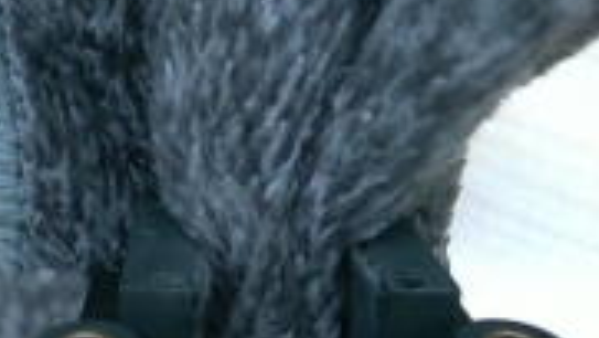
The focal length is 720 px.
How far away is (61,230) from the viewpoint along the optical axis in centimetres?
8.5

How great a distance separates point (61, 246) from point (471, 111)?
0.050 meters

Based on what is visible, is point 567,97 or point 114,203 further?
point 567,97

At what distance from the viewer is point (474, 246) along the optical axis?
0.221m

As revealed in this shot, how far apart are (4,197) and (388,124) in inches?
1.80

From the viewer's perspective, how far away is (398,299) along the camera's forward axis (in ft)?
0.239

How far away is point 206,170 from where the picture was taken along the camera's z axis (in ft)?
0.251

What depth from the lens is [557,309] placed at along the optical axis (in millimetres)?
213

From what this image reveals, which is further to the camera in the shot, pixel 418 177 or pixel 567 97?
pixel 567 97

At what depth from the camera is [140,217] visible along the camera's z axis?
0.084 m

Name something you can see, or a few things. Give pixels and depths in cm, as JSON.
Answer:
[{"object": "fuzzy grey sock", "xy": [289, 38], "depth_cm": 7.2}]

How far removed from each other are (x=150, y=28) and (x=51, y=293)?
35 millimetres

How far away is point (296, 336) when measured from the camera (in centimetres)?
8.1

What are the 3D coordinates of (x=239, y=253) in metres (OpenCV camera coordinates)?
(-0.007, 0.009, 0.078)

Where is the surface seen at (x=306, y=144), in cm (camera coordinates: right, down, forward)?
(0.0, -0.3, 7.6)

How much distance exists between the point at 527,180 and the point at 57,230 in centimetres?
18.1

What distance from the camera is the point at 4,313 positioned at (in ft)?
0.276
